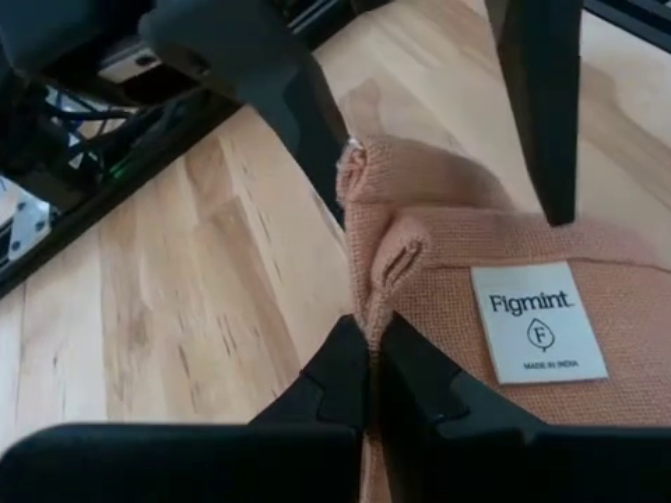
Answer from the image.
The white label at [536, 322] or pixel [436, 101]: which one is nearer the camera? -> The white label at [536, 322]
How far away from the viewer does pixel [607, 211] sit? -> Approx. 0.192 meters
Camera-wise, pixel [267, 239] or pixel [614, 330], which is closer? -> Pixel [614, 330]
Depth estimate for pixel [642, 309], please. -> Approx. 0.110 meters
From where this photo was taken, how far away is pixel [481, 249]? -> Approx. 0.117 meters
What is the direct line distance between the white label at [536, 322] and pixel [508, 263]? -> Approx. 0.017 meters
how far between pixel [607, 211] and pixel [481, 249] -> Approx. 0.109 meters
Need depth of pixel [508, 263] from the camera. -> Approx. 0.116 meters
